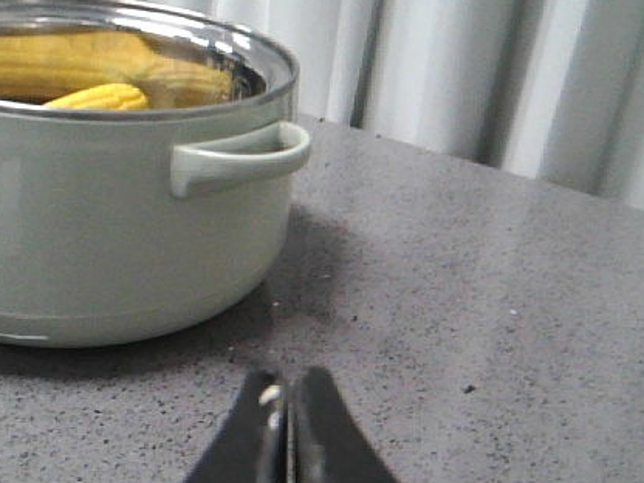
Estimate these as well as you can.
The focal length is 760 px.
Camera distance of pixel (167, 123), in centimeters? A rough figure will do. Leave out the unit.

33

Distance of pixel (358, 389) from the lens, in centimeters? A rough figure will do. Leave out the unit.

39

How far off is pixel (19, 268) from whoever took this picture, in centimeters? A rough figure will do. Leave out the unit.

34

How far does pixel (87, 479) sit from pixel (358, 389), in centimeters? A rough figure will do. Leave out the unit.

14

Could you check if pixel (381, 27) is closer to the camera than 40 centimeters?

no

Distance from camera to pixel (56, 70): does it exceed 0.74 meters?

no

